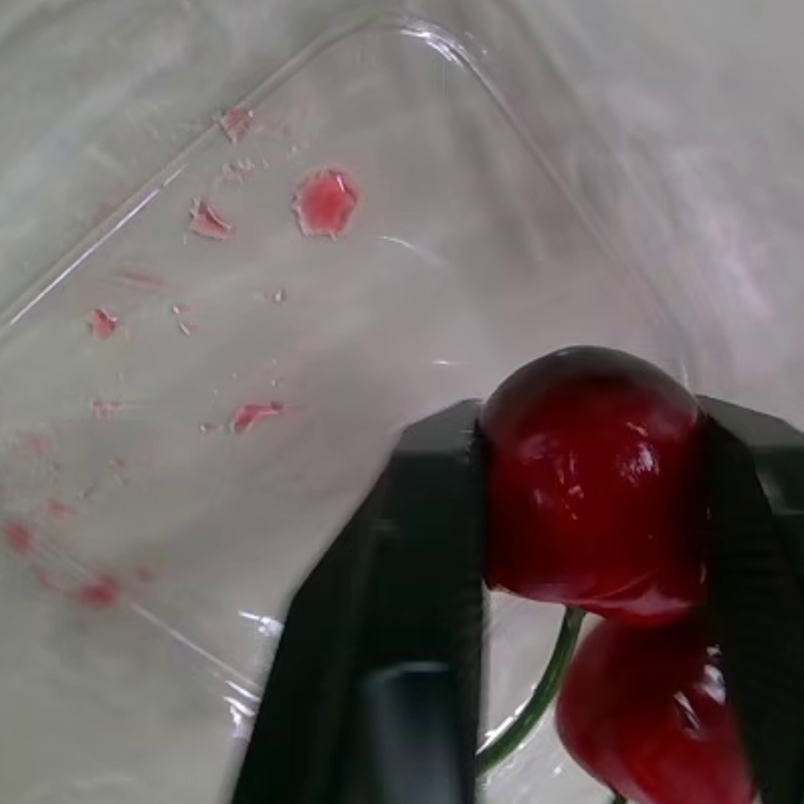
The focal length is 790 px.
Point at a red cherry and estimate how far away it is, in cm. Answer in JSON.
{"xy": [596, 510], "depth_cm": 8.4}
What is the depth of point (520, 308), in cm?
14.0
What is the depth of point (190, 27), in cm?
10.8
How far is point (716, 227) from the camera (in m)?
0.152
